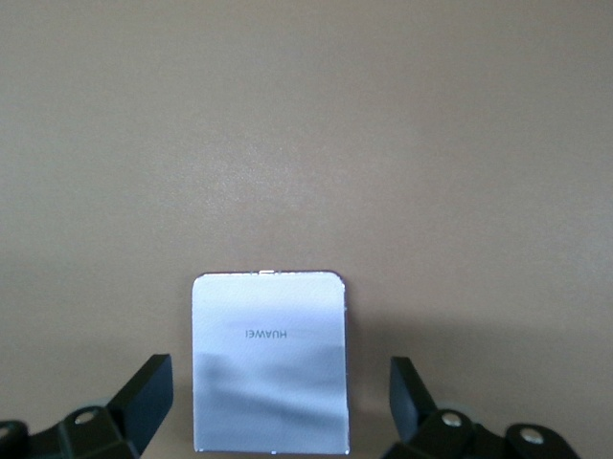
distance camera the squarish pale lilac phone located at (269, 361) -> 176 millimeters
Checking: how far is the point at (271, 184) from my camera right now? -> 198 millimeters
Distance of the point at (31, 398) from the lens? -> 194 millimeters
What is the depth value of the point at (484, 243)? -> 189 millimeters
